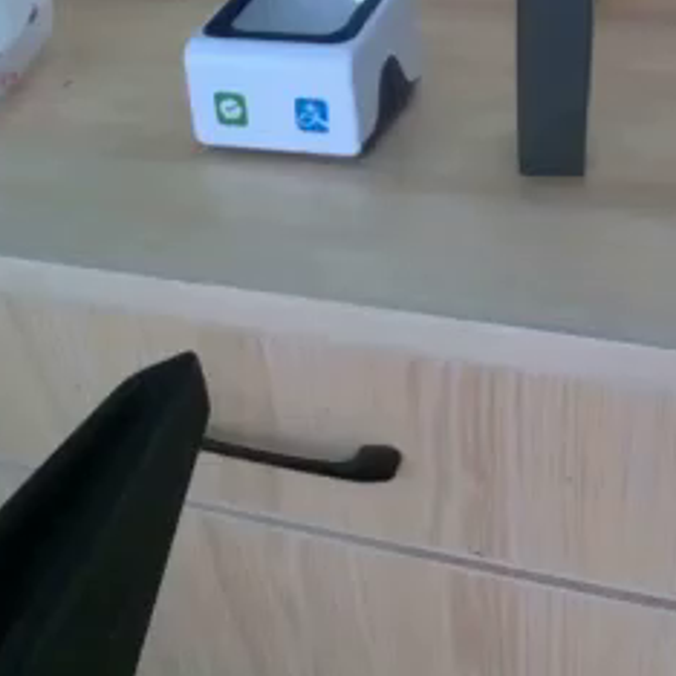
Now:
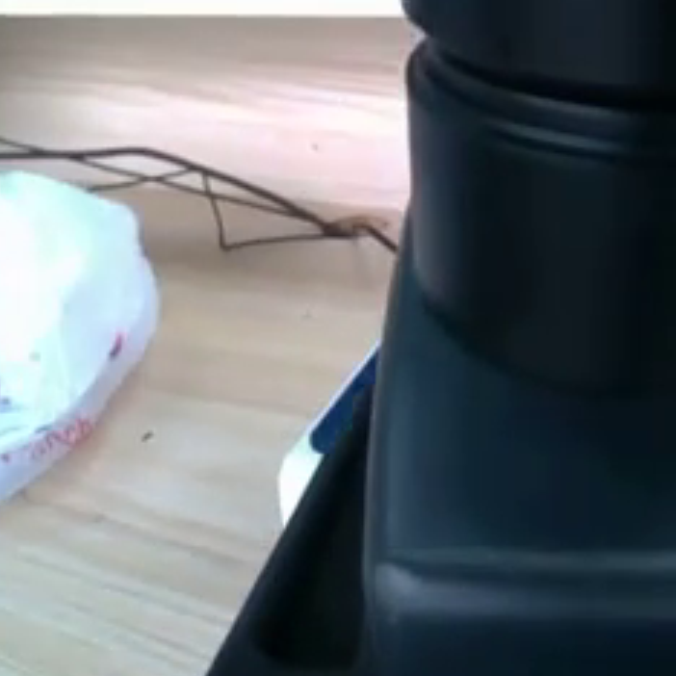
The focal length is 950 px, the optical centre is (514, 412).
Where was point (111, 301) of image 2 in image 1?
out of view
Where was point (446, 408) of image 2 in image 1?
moved
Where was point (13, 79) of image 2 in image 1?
out of view
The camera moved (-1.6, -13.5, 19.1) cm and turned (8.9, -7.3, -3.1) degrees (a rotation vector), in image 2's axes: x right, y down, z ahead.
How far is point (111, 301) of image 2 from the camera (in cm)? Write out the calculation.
Same point in image 1: out of view, so can't triangulate
Depth by eye ≈ 46.9 cm
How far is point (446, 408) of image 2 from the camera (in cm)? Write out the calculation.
Same point in image 1: it moved, so can't triangulate
Depth by eye ≈ 6.8 cm
